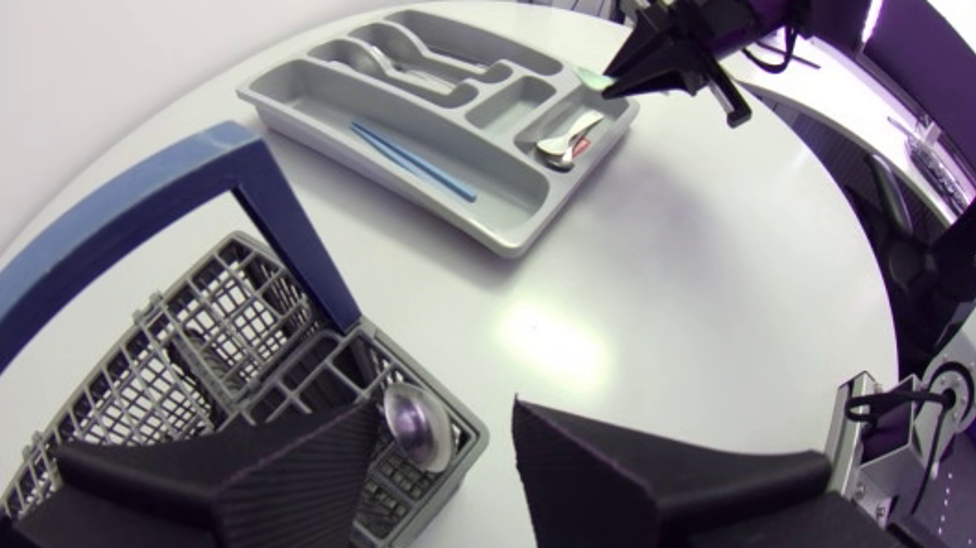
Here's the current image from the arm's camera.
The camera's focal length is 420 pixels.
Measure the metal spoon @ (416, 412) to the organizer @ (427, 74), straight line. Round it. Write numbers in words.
forty-eight centimetres
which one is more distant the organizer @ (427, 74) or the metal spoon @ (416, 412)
the organizer
